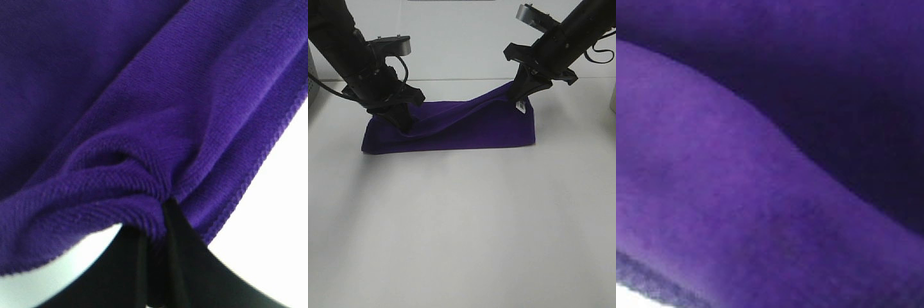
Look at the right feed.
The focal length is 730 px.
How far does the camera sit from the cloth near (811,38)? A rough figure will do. Estimated at 19 centimeters.
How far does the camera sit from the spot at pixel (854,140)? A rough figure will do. Estimated at 19 centimeters.
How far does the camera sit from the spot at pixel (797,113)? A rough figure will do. Estimated at 19 centimeters.
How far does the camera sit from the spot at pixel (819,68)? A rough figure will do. Estimated at 19 centimeters.
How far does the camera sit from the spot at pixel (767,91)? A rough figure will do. Estimated at 19 centimeters.
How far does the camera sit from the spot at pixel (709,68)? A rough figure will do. Estimated at 20 centimeters.
